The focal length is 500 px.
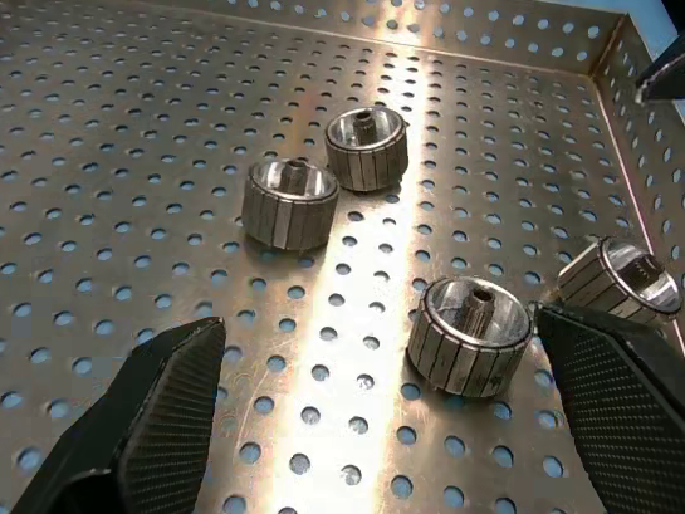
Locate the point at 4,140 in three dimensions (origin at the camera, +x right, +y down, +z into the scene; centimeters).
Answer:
(-16.0, -5.5, 22.6)

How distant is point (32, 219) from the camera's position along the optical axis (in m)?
0.20

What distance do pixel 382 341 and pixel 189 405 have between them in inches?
3.74

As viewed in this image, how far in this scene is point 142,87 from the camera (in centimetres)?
26.5

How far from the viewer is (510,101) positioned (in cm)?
28.4

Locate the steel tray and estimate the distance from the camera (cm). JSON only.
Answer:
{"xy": [83, 118], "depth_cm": 24.3}

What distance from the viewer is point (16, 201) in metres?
0.20

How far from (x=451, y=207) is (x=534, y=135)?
0.08 metres

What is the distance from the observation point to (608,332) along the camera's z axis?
8.3 centimetres

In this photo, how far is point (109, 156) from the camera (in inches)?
8.84

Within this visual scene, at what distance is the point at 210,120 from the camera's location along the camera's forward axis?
249mm

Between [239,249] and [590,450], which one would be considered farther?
[239,249]

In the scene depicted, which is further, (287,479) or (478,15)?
(478,15)

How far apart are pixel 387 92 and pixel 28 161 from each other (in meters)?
0.19

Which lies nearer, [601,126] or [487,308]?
[487,308]

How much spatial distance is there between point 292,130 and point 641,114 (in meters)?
0.17

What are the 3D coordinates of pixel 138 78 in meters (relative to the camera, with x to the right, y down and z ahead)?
(-0.114, -0.100, 0.272)

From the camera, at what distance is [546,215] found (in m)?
0.22
